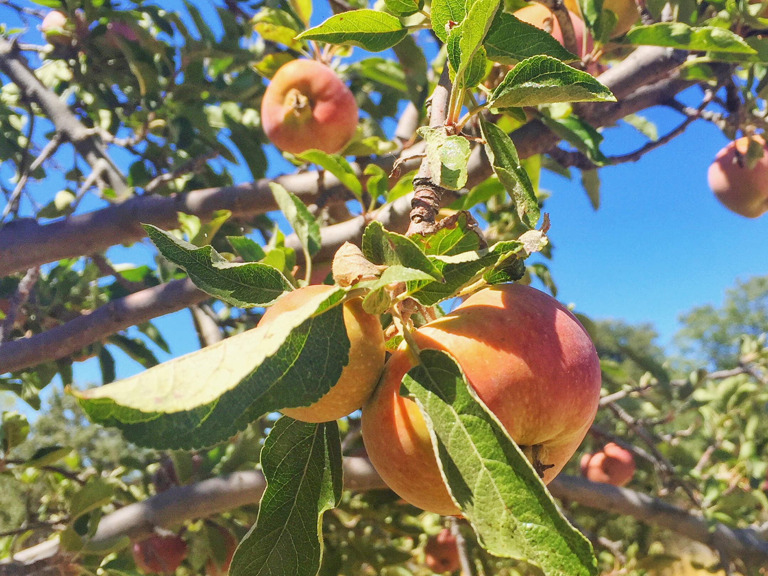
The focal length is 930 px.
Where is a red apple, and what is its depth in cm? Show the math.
Pixel: (502, 376)
Endpoints: (371, 461), (584, 330)
Apparent size = √((584 − 371)² + (461 − 330)²) = 250 px
Physical size ≈ 7.6 cm
Distance from the camera = focal length × physical size ÷ apparent size = 930 × 7.6 ÷ 250 = 28.3 cm
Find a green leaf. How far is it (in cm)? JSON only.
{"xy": [507, 496], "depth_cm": 23.3}
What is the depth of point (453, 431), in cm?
24.3
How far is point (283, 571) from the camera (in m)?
0.275
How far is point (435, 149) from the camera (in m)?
0.274
